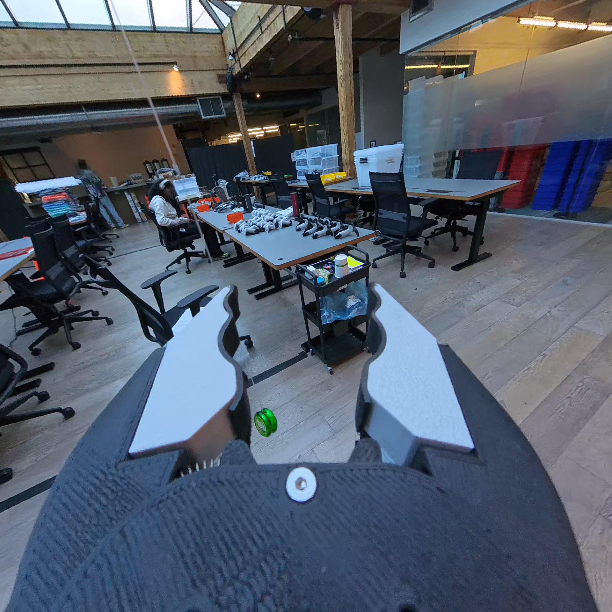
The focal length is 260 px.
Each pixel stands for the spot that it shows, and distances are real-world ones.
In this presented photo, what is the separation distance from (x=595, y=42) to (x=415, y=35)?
7.891ft

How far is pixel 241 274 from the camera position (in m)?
3.388

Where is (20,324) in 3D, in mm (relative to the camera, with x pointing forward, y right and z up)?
(3016, -3349, -223)

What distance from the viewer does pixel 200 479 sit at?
5.1cm

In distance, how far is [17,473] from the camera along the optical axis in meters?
1.441

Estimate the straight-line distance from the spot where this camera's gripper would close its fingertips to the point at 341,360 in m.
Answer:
1.721

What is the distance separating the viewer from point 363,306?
1.515 metres

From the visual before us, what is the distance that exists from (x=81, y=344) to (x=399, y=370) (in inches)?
130.21

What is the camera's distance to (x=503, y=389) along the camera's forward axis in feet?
4.734

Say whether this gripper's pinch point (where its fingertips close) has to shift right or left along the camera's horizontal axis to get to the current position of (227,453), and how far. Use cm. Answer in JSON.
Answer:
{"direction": "left", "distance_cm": 1.6}

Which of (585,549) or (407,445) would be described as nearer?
(407,445)

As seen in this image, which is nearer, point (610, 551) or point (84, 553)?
point (84, 553)

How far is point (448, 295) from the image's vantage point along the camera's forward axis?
7.581 ft

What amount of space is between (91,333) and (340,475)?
3.419 meters

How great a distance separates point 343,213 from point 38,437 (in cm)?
364.1

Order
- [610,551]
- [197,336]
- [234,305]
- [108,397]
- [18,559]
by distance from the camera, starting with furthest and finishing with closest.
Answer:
1. [108,397]
2. [18,559]
3. [610,551]
4. [234,305]
5. [197,336]

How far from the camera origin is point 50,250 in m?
2.316

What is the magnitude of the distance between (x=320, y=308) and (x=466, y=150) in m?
4.411

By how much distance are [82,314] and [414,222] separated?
3.681 meters

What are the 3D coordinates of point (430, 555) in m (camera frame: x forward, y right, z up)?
(0.041, 0.020, -0.040)

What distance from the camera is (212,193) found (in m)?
3.602

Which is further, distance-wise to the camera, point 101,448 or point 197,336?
point 197,336

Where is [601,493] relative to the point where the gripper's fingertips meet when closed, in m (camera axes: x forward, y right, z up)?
(0.851, 1.159, -0.745)

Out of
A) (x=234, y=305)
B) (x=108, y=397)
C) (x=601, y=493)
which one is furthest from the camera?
(x=108, y=397)

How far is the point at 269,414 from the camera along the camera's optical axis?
1033 mm

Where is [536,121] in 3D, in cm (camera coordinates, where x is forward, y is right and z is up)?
(325.7, 292.9, 233.5)

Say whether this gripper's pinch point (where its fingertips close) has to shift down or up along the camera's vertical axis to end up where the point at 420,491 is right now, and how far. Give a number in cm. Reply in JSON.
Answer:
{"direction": "down", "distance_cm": 4.9}
